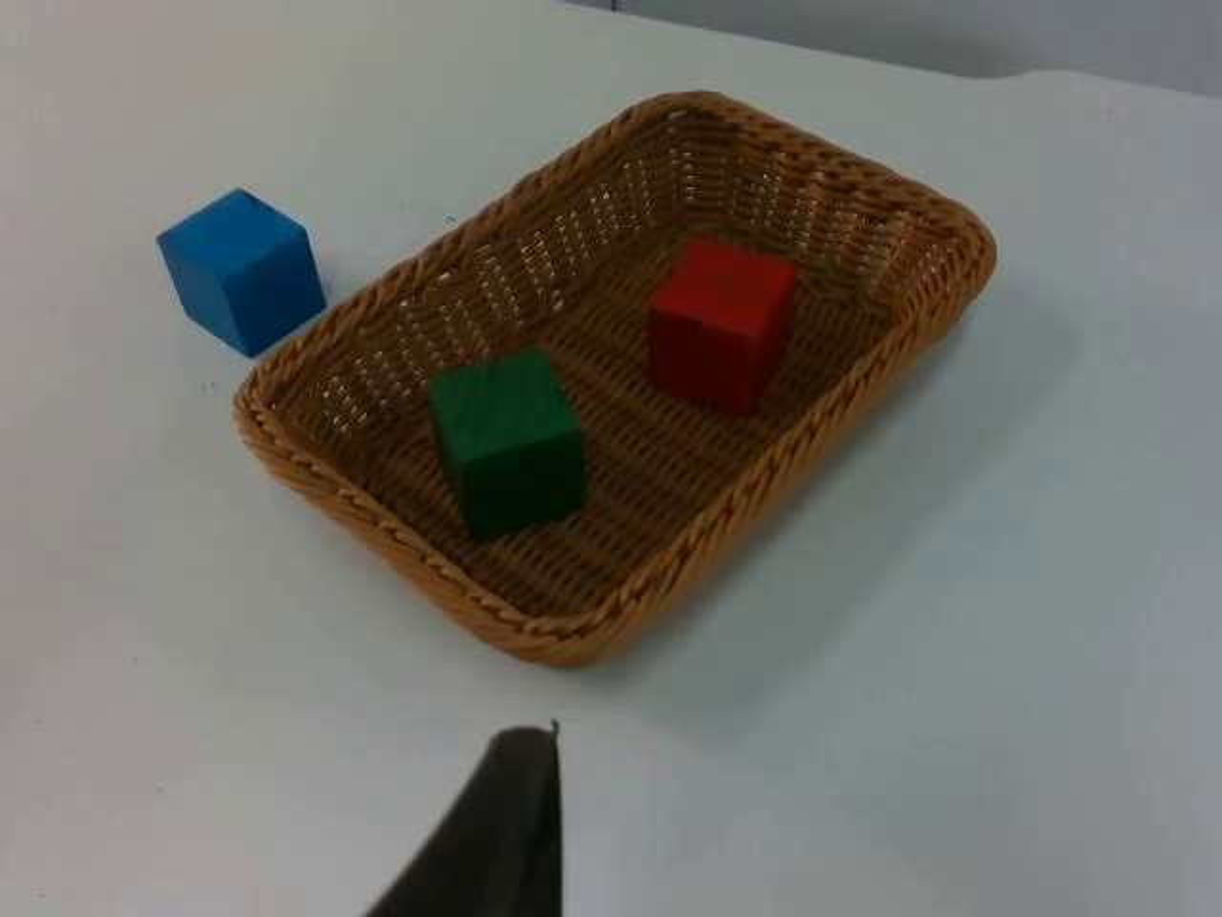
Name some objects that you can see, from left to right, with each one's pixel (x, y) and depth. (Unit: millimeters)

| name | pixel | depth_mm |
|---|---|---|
| blue cube | [239, 268] | 528 |
| green cube | [508, 436] | 442 |
| brown wicker basket | [569, 262] | 558 |
| red cube | [720, 325] | 478 |

